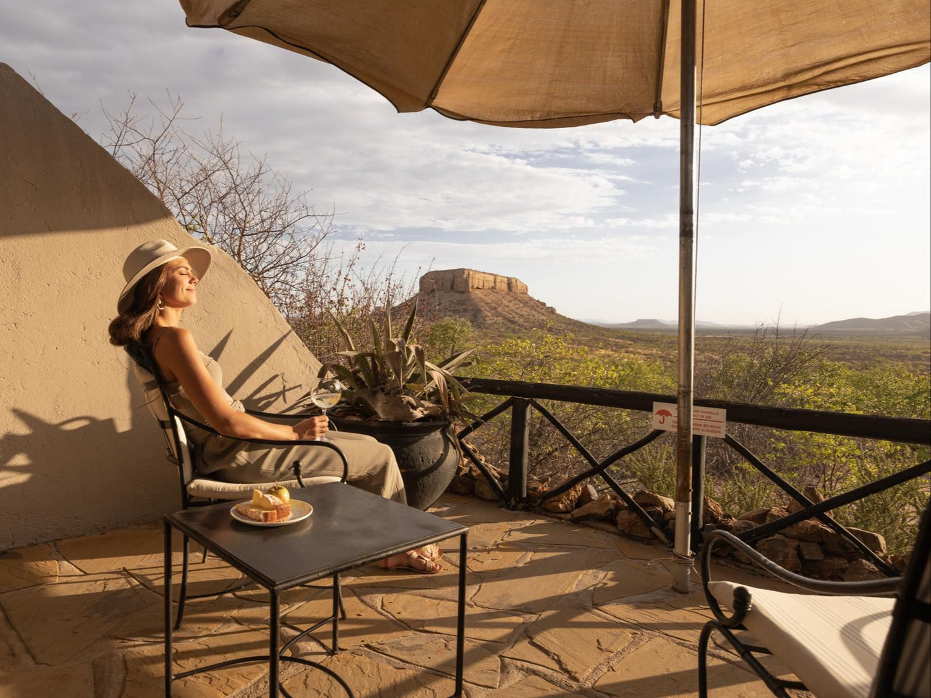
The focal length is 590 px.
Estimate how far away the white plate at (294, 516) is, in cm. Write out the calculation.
Opposite edges: (230, 515), (313, 512)
Actual span ≈ 24.7 cm
Span in the image = √((313 - 230)² + (515 - 512)²) = 83 px
Depth = focal length × actual span / span in the image = 590 × 24.7 / 83 = 175.6 cm
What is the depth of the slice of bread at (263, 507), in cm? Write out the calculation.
Opposite edges: (238, 505), (290, 505)
Actual span ≈ 15.2 cm
Span in the image = 290 - 238 = 52 px
Depth = focal length × actual span / span in the image = 590 × 15.2 / 52 = 172.5 cm
